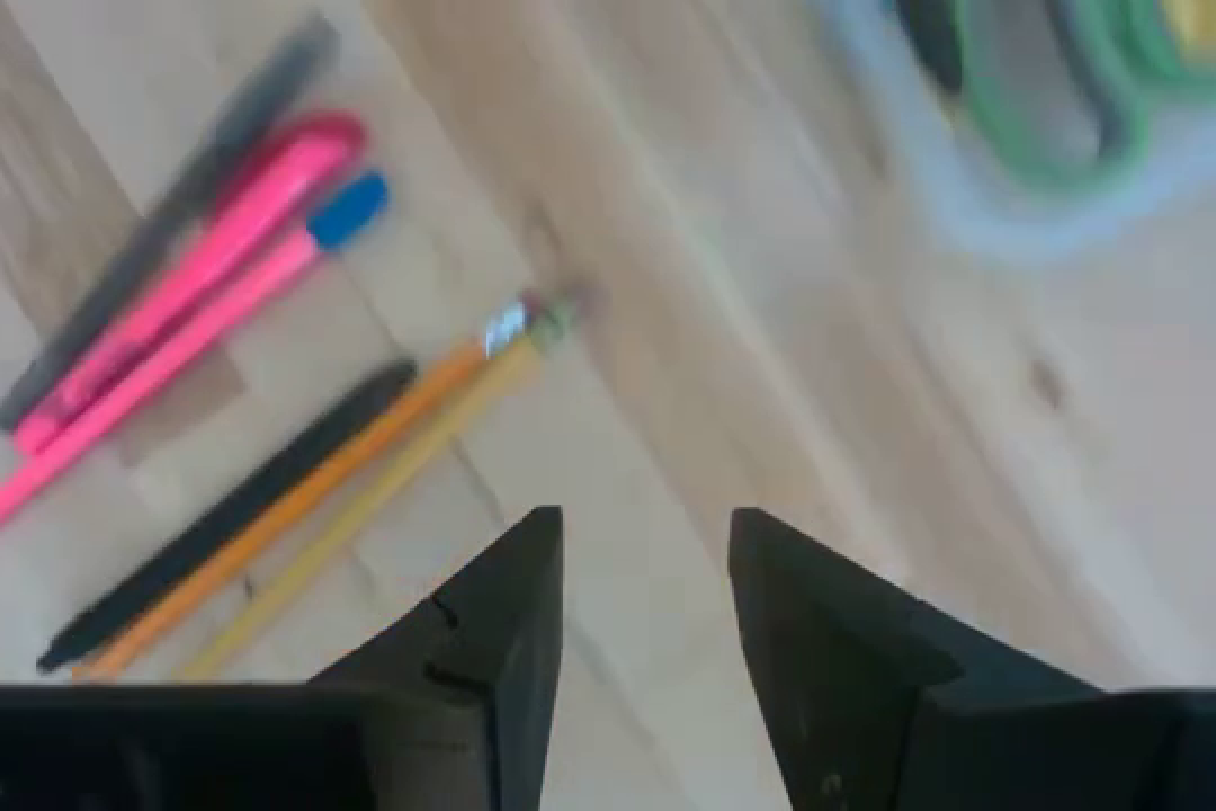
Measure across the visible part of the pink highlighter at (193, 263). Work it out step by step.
Actual span ≈ 13.5 cm
Endpoints: (16, 430), (350, 118)
Span in pixels = √((350 − 16)² + (430 − 118)²) = 457 px
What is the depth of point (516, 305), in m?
0.205
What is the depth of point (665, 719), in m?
0.212
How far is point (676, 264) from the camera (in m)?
0.202
